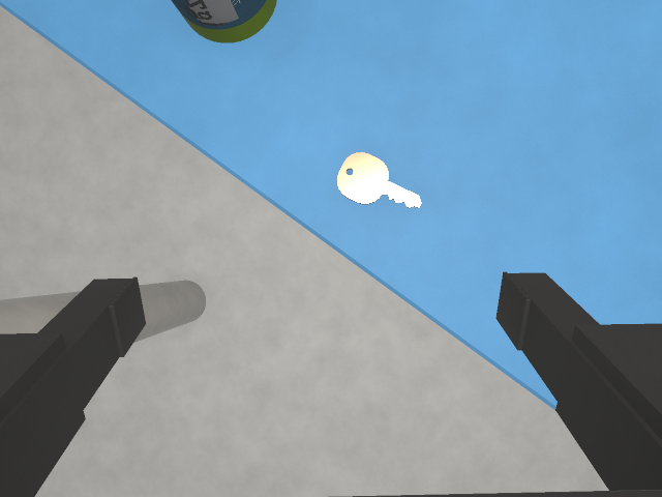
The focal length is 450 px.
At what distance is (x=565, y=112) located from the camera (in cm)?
24.0

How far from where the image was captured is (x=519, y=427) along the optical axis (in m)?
0.92

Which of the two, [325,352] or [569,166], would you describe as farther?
[325,352]

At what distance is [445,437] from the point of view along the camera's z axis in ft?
3.03

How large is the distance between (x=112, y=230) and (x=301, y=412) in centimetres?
55.9

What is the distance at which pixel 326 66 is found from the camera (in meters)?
0.25

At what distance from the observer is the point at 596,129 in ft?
0.78

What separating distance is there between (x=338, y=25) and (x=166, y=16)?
0.319 ft

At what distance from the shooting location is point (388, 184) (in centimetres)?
24.2

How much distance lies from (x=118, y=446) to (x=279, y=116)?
963mm

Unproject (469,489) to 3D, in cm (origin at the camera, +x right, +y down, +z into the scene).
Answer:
(27.9, 48.6, 91.7)

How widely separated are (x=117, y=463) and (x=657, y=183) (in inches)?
42.20

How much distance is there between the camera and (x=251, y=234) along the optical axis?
958 mm

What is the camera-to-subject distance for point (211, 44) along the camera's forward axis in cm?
25.2

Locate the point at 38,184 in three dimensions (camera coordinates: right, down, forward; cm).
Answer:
(-63.7, -13.9, 98.8)

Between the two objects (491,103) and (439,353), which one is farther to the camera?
(439,353)

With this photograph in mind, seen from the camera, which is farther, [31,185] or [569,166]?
[31,185]

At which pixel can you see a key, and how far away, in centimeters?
(371,181), 24.2 centimeters
